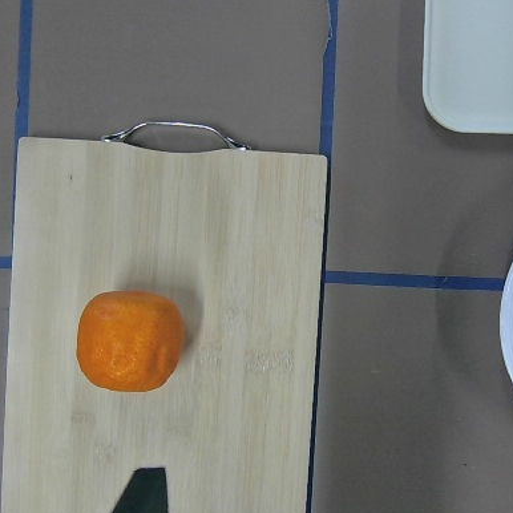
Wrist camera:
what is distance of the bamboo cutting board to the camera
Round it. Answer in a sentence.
It's 49 centimeters away.

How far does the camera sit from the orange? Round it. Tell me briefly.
About 42 centimeters from the camera.

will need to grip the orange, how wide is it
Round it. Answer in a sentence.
It measures about 7 centimeters.

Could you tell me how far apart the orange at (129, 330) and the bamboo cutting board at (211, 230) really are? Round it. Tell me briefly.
Close to 11 centimeters.

